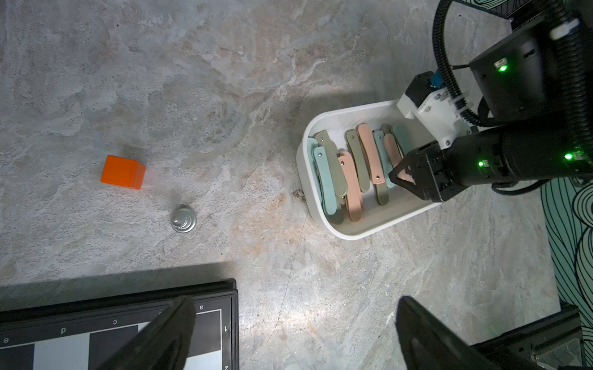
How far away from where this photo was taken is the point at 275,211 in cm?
30.5

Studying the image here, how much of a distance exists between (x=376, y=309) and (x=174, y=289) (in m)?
0.302

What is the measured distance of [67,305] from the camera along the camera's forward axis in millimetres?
217

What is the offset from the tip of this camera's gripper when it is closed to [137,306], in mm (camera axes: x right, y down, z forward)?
(-156, 61, 113)

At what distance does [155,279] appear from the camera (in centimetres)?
25.0

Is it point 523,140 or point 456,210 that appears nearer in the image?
point 523,140

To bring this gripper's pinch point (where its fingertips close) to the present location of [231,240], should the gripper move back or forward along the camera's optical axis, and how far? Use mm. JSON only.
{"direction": "forward", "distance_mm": 186}

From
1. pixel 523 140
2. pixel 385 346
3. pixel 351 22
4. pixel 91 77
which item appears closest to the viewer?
pixel 523 140

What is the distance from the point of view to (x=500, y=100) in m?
0.190

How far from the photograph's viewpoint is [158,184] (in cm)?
26.2

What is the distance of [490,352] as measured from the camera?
394mm

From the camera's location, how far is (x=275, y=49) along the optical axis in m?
0.333

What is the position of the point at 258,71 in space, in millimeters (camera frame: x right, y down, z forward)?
(-53, -169, 320)

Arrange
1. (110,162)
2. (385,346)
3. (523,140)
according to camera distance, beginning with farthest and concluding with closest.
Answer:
(385,346), (110,162), (523,140)

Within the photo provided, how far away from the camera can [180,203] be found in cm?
26.7

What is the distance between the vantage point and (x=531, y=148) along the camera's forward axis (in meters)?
0.191

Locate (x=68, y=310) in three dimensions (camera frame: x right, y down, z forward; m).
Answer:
(-0.220, 0.112, 0.203)

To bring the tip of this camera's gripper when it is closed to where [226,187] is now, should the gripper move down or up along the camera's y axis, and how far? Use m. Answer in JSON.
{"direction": "up", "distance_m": 0.052}

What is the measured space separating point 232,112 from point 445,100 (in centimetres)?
28.0

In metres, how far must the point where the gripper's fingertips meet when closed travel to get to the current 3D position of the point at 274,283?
0.213

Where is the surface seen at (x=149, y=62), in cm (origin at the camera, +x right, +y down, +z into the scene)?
(-18.8, -15.6, 27.4)

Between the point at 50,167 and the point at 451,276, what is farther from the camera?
the point at 451,276

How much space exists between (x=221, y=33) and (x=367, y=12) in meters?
0.286

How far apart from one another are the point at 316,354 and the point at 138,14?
1.653ft

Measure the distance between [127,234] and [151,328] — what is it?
0.226 meters

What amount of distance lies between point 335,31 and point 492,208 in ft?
1.567

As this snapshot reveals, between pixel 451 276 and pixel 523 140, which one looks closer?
pixel 523 140
